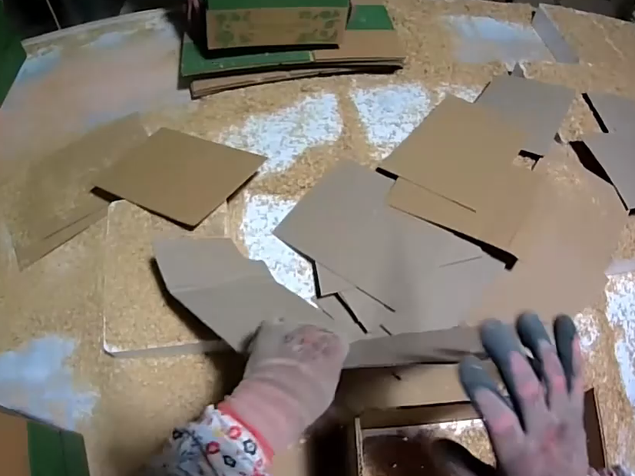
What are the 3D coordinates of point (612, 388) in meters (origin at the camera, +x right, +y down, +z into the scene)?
(0.501, 0.239, 0.657)

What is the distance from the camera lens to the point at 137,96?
3.073 feet

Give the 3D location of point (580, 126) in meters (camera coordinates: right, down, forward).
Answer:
(0.528, -0.237, 0.835)

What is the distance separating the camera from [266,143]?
85.4 centimetres

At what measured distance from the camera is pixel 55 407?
0.599 m

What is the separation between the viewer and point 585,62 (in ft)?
3.194

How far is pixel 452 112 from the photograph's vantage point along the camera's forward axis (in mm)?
902

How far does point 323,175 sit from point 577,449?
611mm

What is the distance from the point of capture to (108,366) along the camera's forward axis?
60.3cm

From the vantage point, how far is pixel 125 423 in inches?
22.81

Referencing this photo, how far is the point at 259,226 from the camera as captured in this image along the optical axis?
76.7 centimetres

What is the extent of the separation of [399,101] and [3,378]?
2.933ft

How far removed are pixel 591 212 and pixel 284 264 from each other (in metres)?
0.510

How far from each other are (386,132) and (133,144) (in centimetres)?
48.2

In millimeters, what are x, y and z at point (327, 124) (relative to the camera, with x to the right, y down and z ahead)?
(19, -217, 884)

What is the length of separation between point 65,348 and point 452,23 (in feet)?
3.676

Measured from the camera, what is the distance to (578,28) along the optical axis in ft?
3.471
